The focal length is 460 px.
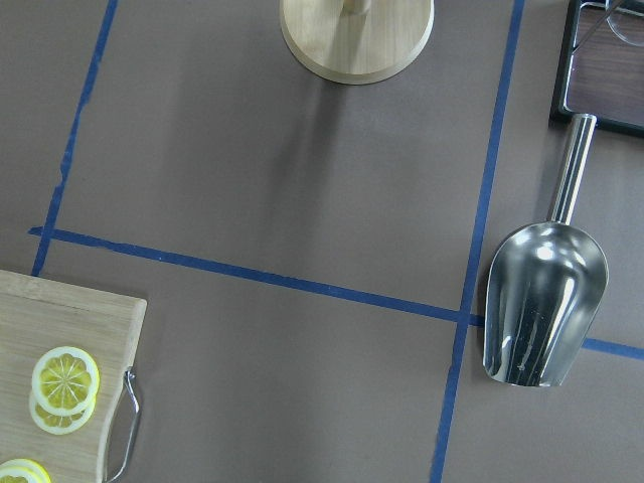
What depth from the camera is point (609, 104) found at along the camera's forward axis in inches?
17.44

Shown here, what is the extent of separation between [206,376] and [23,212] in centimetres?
23.4

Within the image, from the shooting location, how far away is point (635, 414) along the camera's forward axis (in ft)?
1.382

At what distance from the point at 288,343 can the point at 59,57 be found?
0.358 m

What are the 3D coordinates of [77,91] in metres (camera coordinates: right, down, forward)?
(-0.239, -0.145, 0.453)

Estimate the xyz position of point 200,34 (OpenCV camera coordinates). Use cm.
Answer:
(-12.0, -20.3, 45.8)

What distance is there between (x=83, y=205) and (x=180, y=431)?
230 millimetres

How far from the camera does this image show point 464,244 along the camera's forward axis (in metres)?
0.437

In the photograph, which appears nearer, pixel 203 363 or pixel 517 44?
pixel 203 363

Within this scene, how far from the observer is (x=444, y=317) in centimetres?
43.1

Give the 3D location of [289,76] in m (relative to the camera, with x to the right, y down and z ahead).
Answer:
(-0.032, -0.159, 0.454)

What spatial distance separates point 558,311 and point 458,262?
0.094m

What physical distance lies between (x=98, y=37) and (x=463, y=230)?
40.4 cm

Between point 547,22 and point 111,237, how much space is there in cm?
47.4

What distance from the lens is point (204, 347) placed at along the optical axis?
16.88 inches

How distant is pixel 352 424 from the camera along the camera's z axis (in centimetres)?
42.2

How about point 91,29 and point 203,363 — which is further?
point 91,29

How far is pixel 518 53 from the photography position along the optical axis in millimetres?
456

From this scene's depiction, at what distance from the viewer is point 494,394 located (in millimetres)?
424

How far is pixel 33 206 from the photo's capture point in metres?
0.441
